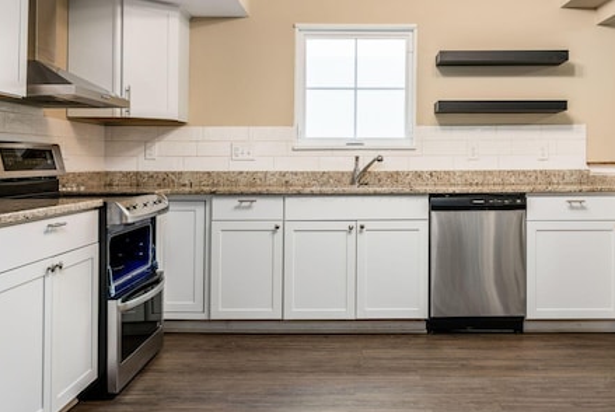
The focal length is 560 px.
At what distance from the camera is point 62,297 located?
2.24 meters

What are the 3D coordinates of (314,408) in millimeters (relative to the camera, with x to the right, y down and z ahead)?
(34, 849, 2405)

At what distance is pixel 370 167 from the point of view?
4011 millimetres

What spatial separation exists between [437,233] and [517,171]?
3.18 ft

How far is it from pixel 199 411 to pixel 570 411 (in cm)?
154

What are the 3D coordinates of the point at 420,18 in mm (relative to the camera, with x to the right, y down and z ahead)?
(820, -1351, 3975)

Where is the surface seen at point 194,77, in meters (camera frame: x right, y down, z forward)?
(-0.80, -0.92, 4.09)

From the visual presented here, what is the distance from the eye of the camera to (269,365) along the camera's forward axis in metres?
2.99

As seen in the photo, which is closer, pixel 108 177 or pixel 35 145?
pixel 35 145

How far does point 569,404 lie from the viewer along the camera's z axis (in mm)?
2356

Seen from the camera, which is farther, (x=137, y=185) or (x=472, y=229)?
(x=137, y=185)

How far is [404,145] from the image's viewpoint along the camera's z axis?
13.1ft

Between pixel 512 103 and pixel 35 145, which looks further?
pixel 512 103

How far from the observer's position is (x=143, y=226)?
9.76 ft

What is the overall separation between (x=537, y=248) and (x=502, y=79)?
1.29m

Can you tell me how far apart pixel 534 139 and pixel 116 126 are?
9.85ft

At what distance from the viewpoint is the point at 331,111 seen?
13.5 feet

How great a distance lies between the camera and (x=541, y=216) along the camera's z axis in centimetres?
340

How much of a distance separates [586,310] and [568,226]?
0.54 meters

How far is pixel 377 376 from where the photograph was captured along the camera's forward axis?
276cm

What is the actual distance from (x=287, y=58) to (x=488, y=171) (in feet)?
5.43
